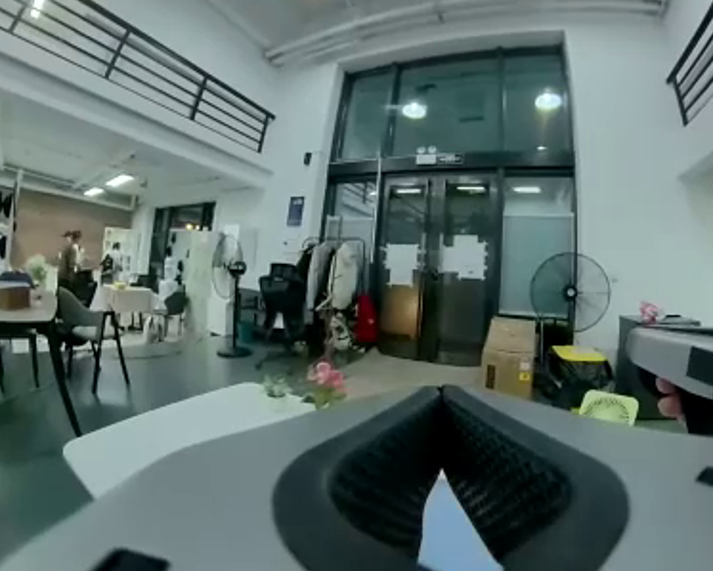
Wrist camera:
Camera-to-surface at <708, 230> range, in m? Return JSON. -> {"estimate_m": 1.79}
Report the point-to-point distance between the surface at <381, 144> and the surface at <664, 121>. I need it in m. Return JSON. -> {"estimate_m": 4.29}
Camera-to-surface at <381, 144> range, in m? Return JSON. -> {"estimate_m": 4.50}
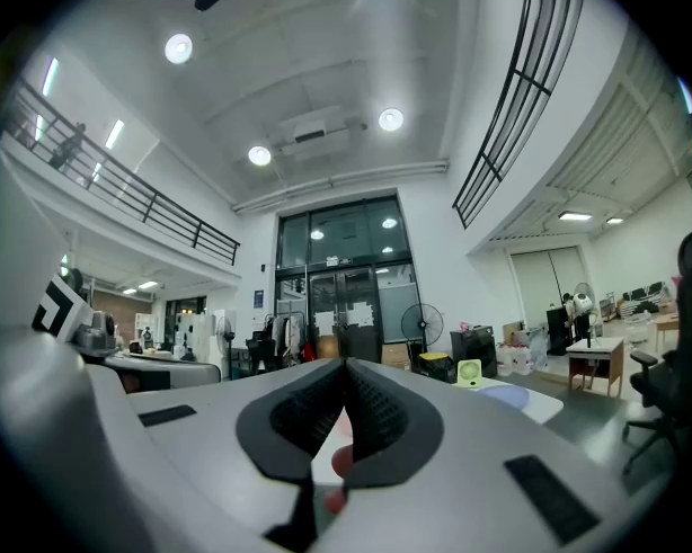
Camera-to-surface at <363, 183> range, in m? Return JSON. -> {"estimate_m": 4.92}
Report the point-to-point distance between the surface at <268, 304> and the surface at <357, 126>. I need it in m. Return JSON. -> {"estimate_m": 5.50}
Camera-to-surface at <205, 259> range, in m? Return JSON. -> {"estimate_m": 3.62}
